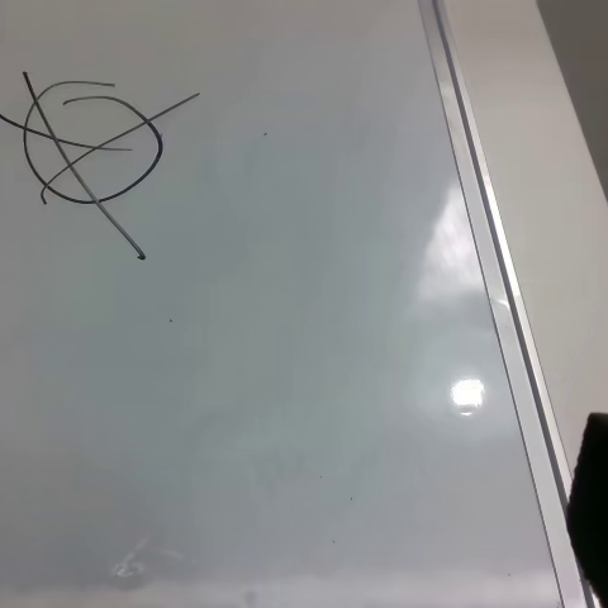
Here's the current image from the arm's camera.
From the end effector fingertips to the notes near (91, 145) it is 16 in.
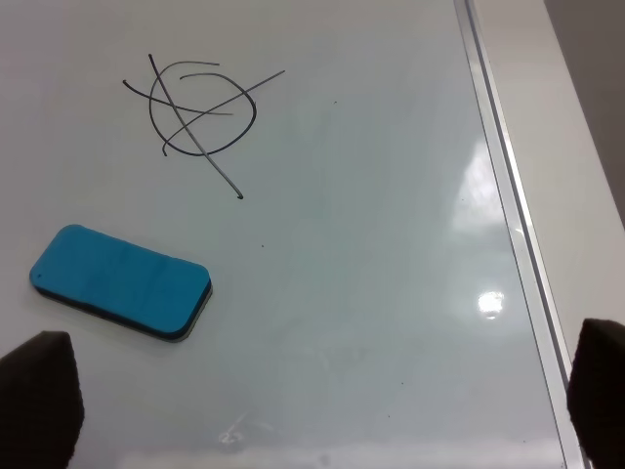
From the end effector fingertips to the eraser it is 11 in.
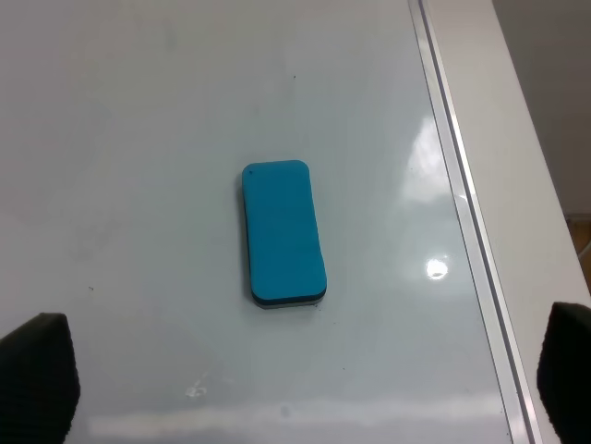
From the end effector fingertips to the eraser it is 12 in.
